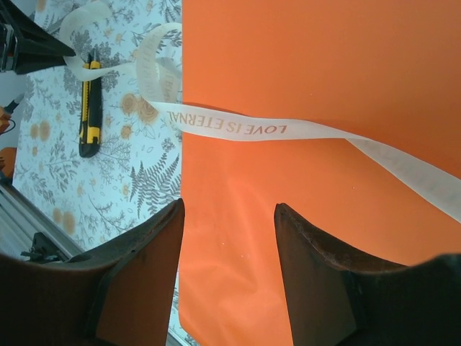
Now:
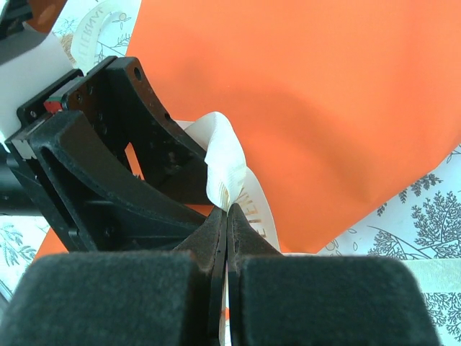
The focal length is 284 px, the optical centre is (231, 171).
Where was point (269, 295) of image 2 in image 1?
on the gripper
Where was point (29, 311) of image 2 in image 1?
on the gripper
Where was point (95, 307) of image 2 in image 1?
on the gripper
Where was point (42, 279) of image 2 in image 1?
on the gripper
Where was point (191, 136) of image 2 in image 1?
moved
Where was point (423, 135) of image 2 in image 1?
out of view
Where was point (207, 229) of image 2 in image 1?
on the gripper
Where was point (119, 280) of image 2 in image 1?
on the gripper
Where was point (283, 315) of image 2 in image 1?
on the gripper
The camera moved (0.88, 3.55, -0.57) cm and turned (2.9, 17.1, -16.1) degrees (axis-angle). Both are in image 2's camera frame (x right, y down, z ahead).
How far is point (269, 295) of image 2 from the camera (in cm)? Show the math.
Match in image 1: it moves with the camera, so can't triangulate
Depth ≈ 3.2 cm
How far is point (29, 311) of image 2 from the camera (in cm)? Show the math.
Match in image 1: it moves with the camera, so can't triangulate
Depth ≈ 3.0 cm
